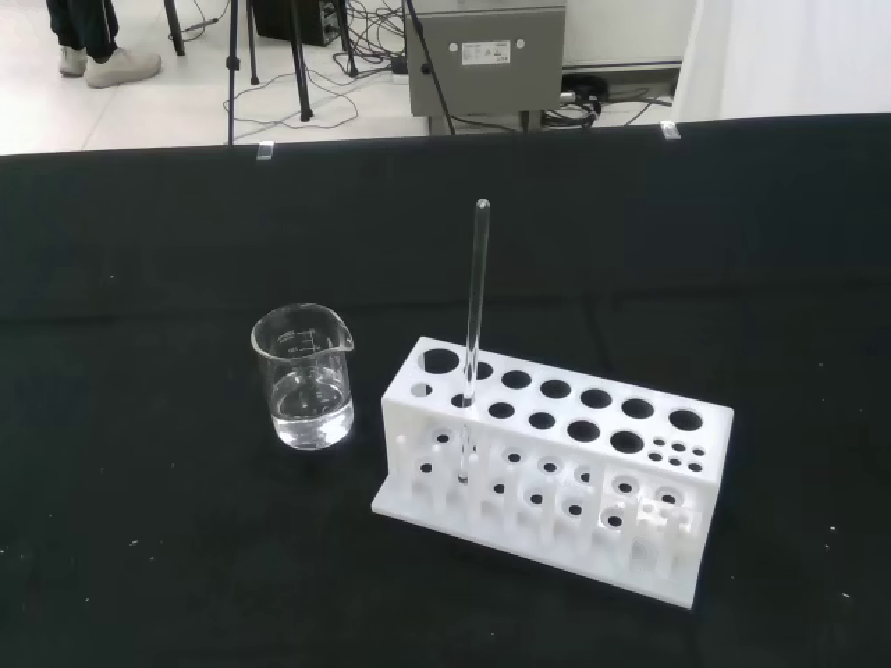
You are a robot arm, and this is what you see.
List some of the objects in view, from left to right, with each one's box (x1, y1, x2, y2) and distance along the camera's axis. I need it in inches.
- black tripod: [226, 0, 359, 146]; 81.4 in
- glass beaker: [251, 303, 354, 450]; 26.7 in
- white test tube rack: [372, 338, 734, 608]; 21.8 in
- gray metal box: [407, 0, 565, 117]; 96.3 in
- glass stirring rod: [458, 199, 491, 483]; 18.6 in

